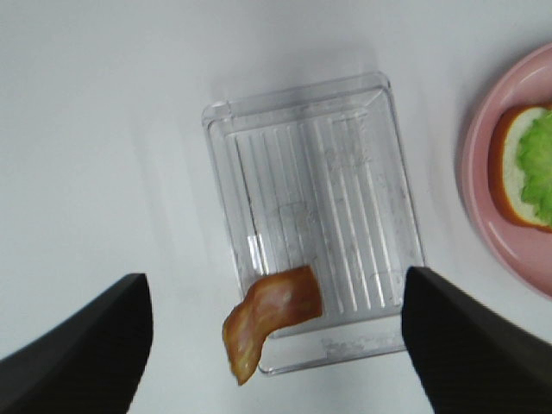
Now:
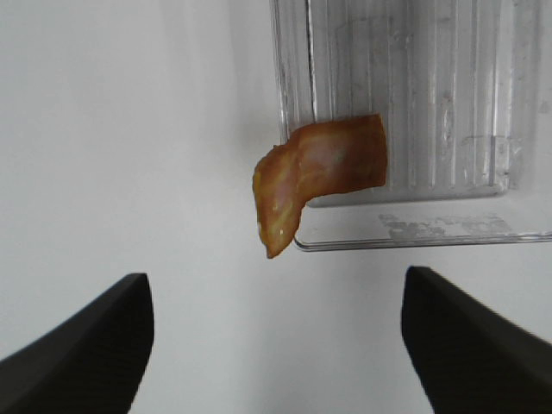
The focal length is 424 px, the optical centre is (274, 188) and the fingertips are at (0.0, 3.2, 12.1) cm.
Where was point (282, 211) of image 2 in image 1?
[245, 350]
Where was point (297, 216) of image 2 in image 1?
[258, 350]
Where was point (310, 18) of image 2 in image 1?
[253, 208]
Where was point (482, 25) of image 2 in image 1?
[365, 200]
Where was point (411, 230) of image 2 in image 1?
[341, 349]
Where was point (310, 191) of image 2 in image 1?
[269, 327]
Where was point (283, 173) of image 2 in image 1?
[243, 323]
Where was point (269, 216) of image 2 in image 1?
[236, 355]
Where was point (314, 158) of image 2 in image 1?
[268, 302]
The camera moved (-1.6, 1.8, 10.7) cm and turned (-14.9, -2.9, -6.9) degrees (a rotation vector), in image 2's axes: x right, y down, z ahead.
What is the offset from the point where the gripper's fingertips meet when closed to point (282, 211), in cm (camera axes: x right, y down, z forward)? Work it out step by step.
Match in image 1: (245, 350)
Lens distortion: small
With the camera's turn undone = (245, 350) rotated by (14.9, 2.9, 6.9) degrees = (256, 230)
Parallax in x = 256 − 282 = -26 px
Pixels from centre = 256 − 274 = -18 px
Depth = (focal length × move right − pixels from centre × move ahead) / parallax = (424 × (-1.6) − (-18) × 10.7) / (-26) = (-678.4 − (-192.6)) / (-26) = -485.8 / (-26) = 18.7 cm
Right of the camera = (x − centre x) × depth / focal length = (282 − 274) × 18.7 / 424 = 0.4 cm
Down from the camera = (y − centre y) × depth / focal length = (211 − 188) × 18.7 / 424 = 1.0 cm
From the fingertips = (right, down, depth) − fingertips = (0.4, 1.0, 18.7) − (0.0, 3.2, 12.1) = (0.4, -2.2, 6.6) cm
Between the fingers? no
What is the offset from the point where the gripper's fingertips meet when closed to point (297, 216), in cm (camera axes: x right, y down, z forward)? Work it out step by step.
Match in image 1: (258, 350)
Lens distortion: small
With the camera's turn undone = (258, 350) rotated by (14.9, 2.9, 6.9) degrees = (268, 231)
Parallax in x = 268 − 297 = -29 px
Pixels from centre = 268 − 274 = -6 px
Depth = (focal length × move right − pixels from centre × move ahead) / parallax = (424 × (-1.6) − (-6) × 10.7) / (-29) = (-678.4 − (-64.2)) / (-29) = -614.2 / (-29) = 21.2 cm
Right of the camera = (x − centre x) × depth / focal length = (297 − 274) × 21.2 / 424 = 1.1 cm
Down from the camera = (y − centre y) × depth / focal length = (216 − 188) × 21.2 / 424 = 1.4 cm
From the fingertips = (right, down, depth) − fingertips = (1.1, 1.4, 21.2) − (0.0, 3.2, 12.1) = (1.1, -1.8, 9.1) cm
Between the fingers? no
